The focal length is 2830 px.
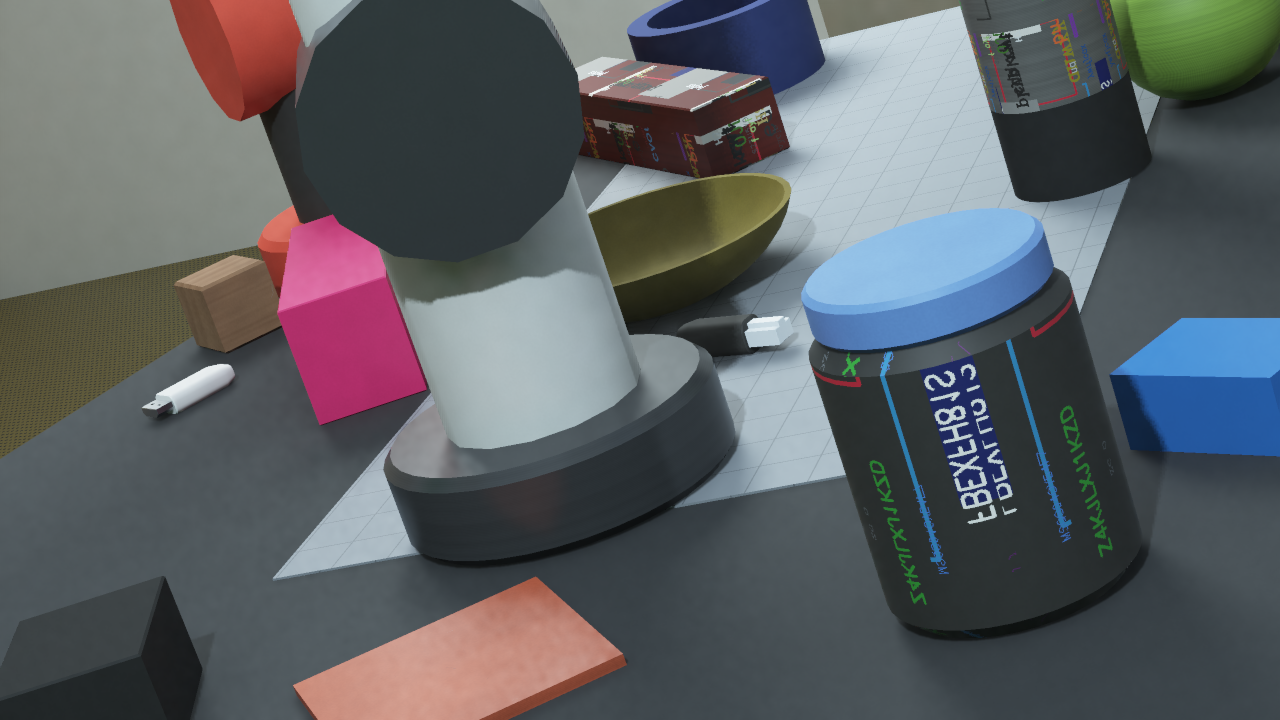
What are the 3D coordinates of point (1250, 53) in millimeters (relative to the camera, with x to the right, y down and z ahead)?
(264, -132, 1219)

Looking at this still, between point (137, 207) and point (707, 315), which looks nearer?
point (707, 315)

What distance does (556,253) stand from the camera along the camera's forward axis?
0.99 m

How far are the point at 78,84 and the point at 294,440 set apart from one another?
399.6 cm

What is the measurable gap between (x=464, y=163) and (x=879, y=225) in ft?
1.06

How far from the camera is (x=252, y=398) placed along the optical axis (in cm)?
129.0

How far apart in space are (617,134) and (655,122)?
0.05 m

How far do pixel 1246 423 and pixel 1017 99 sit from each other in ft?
1.05

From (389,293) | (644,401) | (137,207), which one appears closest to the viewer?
(644,401)

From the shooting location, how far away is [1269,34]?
122.2 centimetres

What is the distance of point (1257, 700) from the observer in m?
0.74

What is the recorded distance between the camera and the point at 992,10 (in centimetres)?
115.9

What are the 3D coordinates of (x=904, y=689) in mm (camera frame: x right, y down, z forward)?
(76, 94, 808)

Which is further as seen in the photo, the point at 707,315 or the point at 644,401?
the point at 707,315

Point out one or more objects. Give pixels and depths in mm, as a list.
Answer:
- plug (736, 333): 1118 mm
- box (677, 117): 1388 mm

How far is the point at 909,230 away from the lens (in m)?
0.84

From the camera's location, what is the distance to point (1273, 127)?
118.6cm

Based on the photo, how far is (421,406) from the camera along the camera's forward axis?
3.924ft
